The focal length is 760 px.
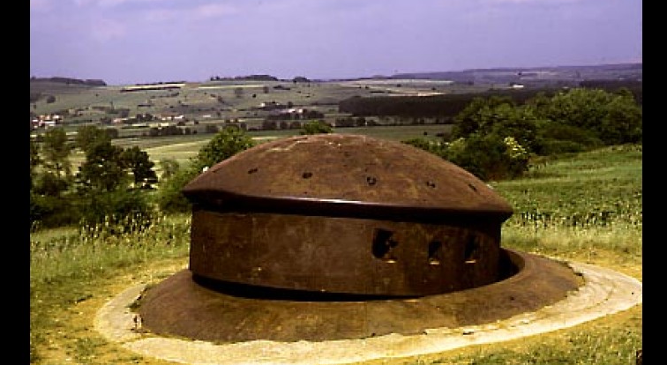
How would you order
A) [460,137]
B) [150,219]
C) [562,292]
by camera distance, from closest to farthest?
[562,292] → [150,219] → [460,137]

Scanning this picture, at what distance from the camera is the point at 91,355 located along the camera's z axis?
6.31 metres

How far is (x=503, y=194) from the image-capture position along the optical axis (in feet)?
74.9

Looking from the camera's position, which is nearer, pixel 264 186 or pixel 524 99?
pixel 264 186

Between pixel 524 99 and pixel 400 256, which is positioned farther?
pixel 524 99

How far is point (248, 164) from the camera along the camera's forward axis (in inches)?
282

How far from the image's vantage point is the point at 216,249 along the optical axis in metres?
6.90

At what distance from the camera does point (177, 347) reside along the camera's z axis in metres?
6.26

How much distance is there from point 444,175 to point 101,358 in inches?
136

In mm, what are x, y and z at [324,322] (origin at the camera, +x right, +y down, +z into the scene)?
(-76, 1153, 6257)

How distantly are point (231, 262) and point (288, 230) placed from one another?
653 millimetres

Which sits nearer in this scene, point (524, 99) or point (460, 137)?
point (460, 137)

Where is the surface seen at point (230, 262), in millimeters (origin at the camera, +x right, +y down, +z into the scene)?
(-915, 711, 6766)

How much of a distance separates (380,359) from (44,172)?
28847 millimetres

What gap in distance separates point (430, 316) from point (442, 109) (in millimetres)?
61553

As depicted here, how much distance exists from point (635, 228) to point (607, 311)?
19.0ft

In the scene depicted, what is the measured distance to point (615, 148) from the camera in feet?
135

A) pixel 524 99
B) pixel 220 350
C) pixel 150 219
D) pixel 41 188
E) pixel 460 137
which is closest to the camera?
pixel 220 350

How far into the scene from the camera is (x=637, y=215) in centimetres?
1519

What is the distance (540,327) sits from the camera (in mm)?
6414

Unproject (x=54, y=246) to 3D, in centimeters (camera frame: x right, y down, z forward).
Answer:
(-469, 107, 1276)

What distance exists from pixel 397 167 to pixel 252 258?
1.57 meters

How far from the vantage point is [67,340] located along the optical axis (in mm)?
6916
